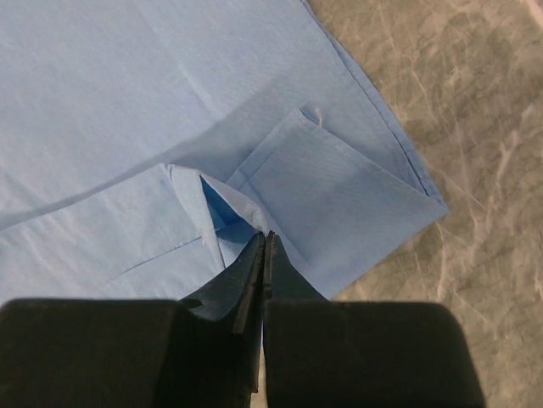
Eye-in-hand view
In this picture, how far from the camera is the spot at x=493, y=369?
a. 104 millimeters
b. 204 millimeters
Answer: b. 204 millimeters
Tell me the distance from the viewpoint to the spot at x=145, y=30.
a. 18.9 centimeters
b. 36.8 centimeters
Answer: a. 18.9 centimeters
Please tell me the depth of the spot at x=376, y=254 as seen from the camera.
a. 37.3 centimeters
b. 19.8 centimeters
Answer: b. 19.8 centimeters
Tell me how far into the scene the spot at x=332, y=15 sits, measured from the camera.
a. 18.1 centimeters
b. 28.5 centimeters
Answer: a. 18.1 centimeters
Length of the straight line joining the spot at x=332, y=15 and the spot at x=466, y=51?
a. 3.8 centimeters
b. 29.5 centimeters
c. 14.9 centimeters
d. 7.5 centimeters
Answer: d. 7.5 centimeters
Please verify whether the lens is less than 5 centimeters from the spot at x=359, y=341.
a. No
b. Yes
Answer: b. Yes
